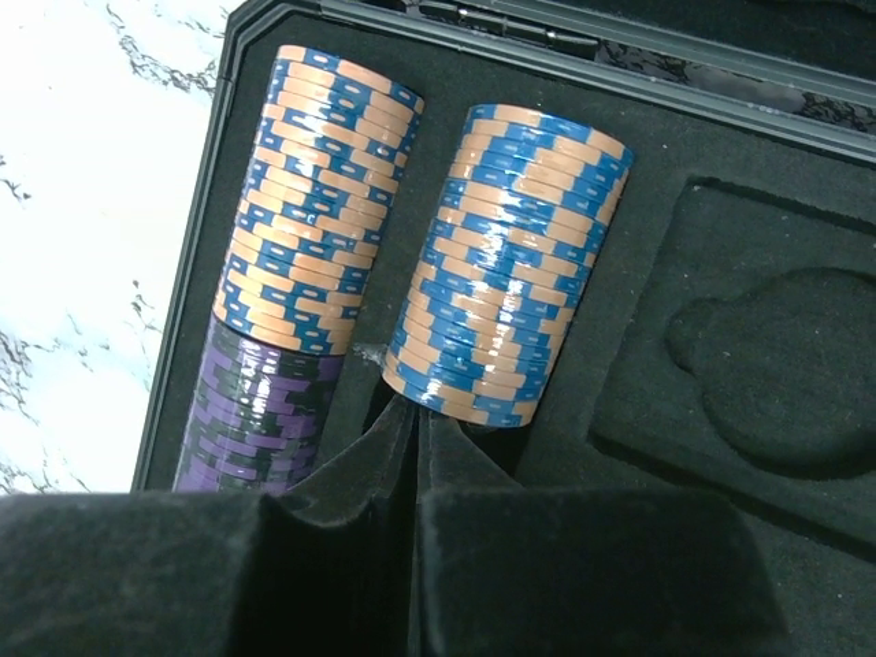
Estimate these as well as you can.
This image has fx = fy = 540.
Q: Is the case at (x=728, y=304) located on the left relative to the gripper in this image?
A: nope
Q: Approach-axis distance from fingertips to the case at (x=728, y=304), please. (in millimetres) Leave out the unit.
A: 10
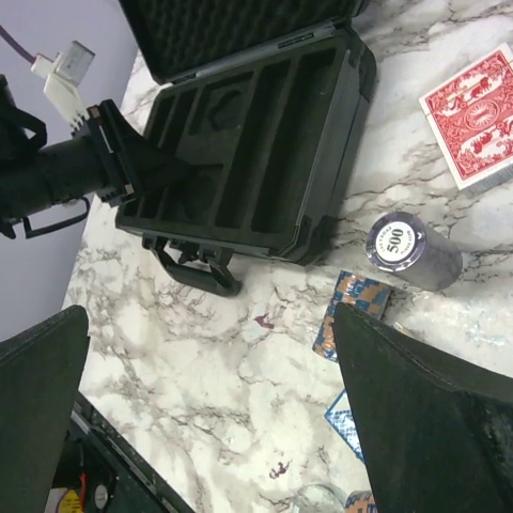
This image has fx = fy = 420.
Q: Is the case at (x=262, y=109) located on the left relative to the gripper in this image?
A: nope
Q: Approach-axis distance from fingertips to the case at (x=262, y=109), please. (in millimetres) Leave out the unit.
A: 310
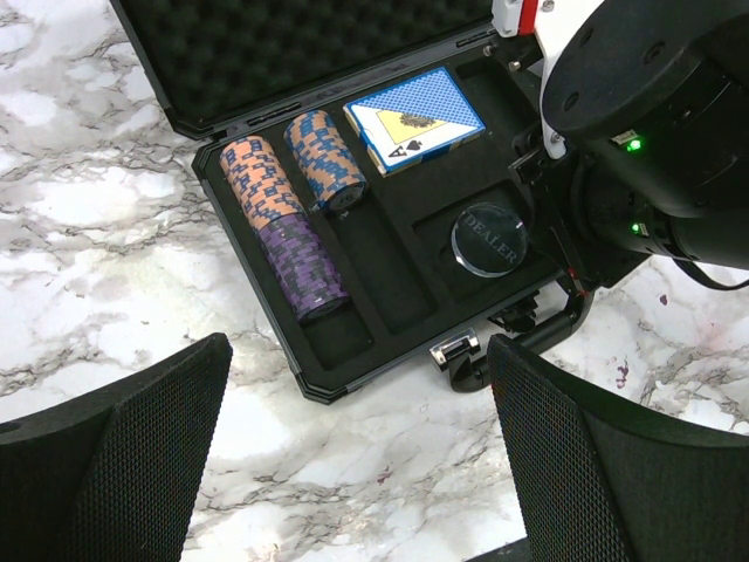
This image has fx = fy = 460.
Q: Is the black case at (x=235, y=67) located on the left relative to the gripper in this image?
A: yep
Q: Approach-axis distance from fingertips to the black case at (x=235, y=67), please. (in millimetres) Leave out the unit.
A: 264
